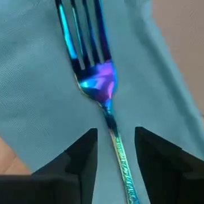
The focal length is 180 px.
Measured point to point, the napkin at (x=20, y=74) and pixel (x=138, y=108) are 8 cm apart.
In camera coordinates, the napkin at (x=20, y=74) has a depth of 11 cm.
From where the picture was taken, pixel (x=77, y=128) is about 13 cm away.
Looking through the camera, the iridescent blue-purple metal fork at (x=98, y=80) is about 12 cm away.
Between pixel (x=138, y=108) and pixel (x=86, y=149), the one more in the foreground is pixel (x=86, y=149).
